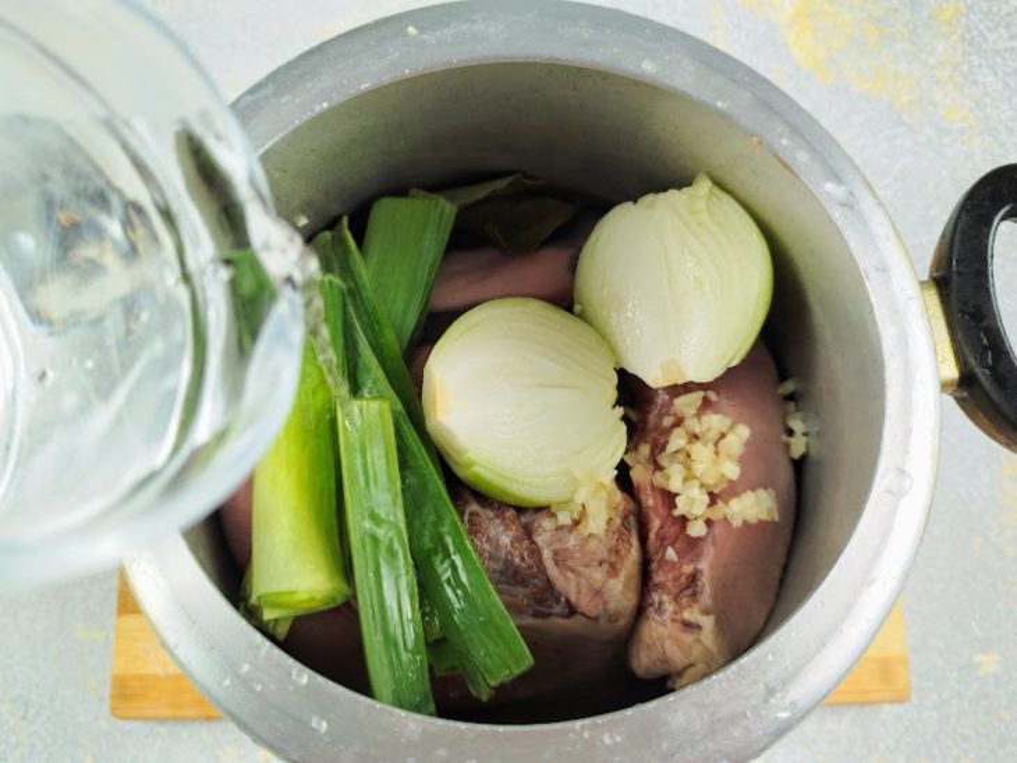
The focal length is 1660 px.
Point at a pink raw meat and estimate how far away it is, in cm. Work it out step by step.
Location: (718, 560)
Edges: (679, 685), (757, 343)
Size in the image = sqrt((757 - 679)^2 + (685 - 343)^2) = 351 px
Real size: about 12.0 cm
Depth = focal length * real size / size in the image = 1660 * 12.0 / 351 = 56.8 cm
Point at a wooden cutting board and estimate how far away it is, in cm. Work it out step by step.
Location: (177, 696)
Edges: (116, 674), (907, 669)
Size in the image = sqrt((907 - 116)^2 + (674 - 669)^2) = 791 px
Real size: about 31.0 cm
Depth = focal length * real size / size in the image = 1660 * 31.0 / 791 = 65.1 cm
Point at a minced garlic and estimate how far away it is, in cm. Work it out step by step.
Location: (704, 468)
Edges: (669, 415), (741, 524)
Size in the image = sqrt((741 - 669)^2 + (524 - 415)^2) = 131 px
Real size: about 4.5 cm
Depth = focal length * real size / size in the image = 1660 * 4.5 / 131 = 57.0 cm
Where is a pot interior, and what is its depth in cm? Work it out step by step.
Location: (617, 169)
Edges: (367, 91), (879, 403)
Size in the image = sqrt((879 - 367)^2 + (403 - 91)^2) = 600 px
Real size: about 20.6 cm
Depth = focal length * real size / size in the image = 1660 * 20.6 / 600 = 57.0 cm
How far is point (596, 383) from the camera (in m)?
0.573
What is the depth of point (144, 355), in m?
0.507
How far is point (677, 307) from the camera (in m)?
0.563
